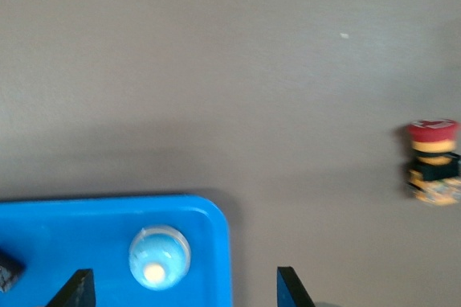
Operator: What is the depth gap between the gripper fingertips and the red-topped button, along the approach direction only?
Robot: 124 mm in the pointing direction.
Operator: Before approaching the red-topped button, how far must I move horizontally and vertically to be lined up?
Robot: It needs 214 mm right and 73 mm up.
